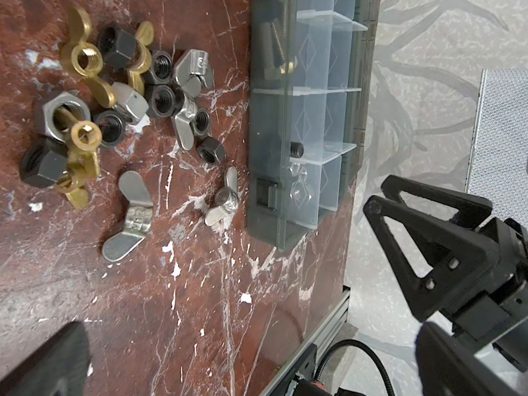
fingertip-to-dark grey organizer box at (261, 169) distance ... 23.2 cm
